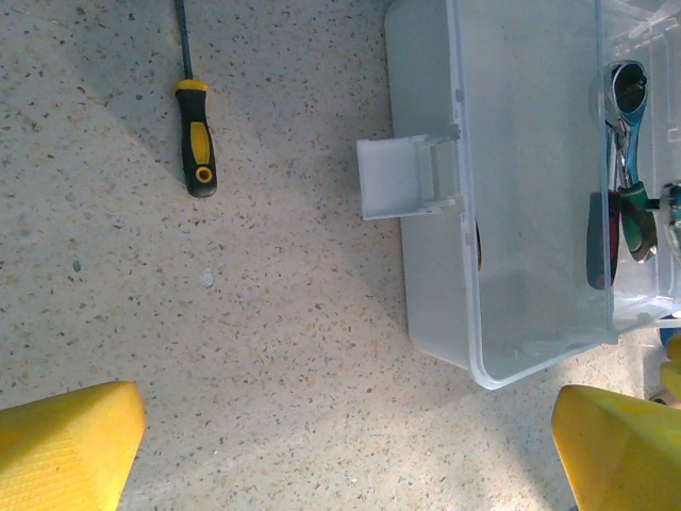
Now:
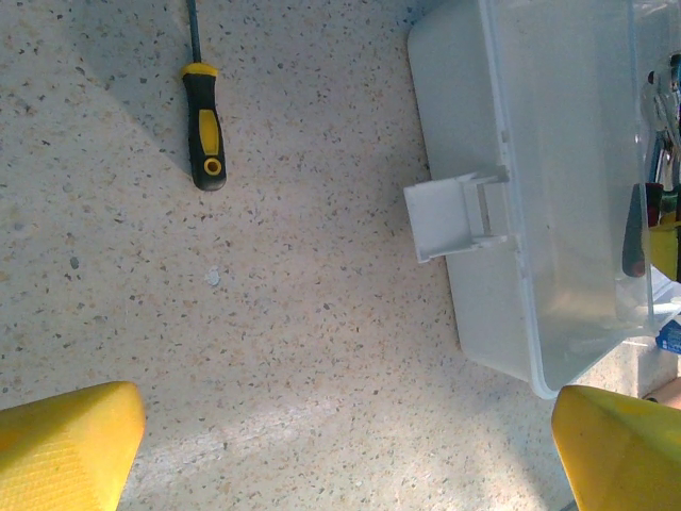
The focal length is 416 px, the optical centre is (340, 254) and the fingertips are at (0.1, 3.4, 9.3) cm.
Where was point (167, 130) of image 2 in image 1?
[162, 142]
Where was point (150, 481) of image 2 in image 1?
[149, 473]
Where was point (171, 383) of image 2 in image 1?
[169, 379]
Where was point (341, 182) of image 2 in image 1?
[329, 187]
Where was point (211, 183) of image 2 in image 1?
[202, 190]
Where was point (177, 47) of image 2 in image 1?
[170, 65]
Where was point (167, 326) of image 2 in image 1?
[164, 325]
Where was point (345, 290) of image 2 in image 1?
[336, 290]
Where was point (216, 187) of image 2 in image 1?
[208, 194]
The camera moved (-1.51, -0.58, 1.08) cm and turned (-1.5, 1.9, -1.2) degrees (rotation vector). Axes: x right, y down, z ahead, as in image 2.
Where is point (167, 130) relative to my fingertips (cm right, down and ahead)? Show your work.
Same point in image 1: (162, 142)
Lens distortion: small
With the camera's turn undone = (162, 142) rotated by (1.5, -1.9, 1.2) degrees = (147, 125)
Shift in x = 147 - 167 = -20 px
Pixels from centre = 147 - 340 = -193 px
Depth = (focal length · move right - pixels from centre · move ahead) / shift = (416 · (-1.51) - (-193) · 1.08) / (-20) = (-628.16 - (-208.44)) / (-20) = -419.72 / (-20) = 21.0 cm
Right of the camera = (x - centre x) · depth / focal length = (167 - 340) · 21.0 / 416 = -8.7 cm
Down from the camera = (y - centre y) · depth / focal length = (130 - 254) · 21.0 / 416 = -6.3 cm
Offset = (right, down, depth) - fingertips = (-8.7, -6.3, 21.0) - (0.1, 3.4, 9.3) = (-8.8, -9.7, 11.7) cm
If I closed now, would that point be between the fingertips? no
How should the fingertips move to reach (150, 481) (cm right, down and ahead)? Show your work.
Same point in image 1: (149, 473)
Lens distortion: small
With the camera's turn undone = (149, 473) rotated by (1.5, -1.9, 1.2) degrees = (130, 458)
Shift in y = 458 - 481 = -23 px
Pixels from centre = 458 - 254 = 204 px
Depth = (focal length · move down - pixels from centre · move ahead) / shift = (416 · (-0.58) - 204 · 1.08) / (-23) = (-241.28 - 220.32) / (-23) = -461.6 / (-23) = 20.1 cm
Right of the camera ≈ -9.3 cm
Down from the camera ≈ 11.2 cm
Offset = (right, down, depth) - fingertips = (-9.3, 11.2, 20.1) - (0.1, 3.4, 9.3) = (-9.4, 7.8, 10.8) cm
If I closed now, would that point be between the fingertips? no
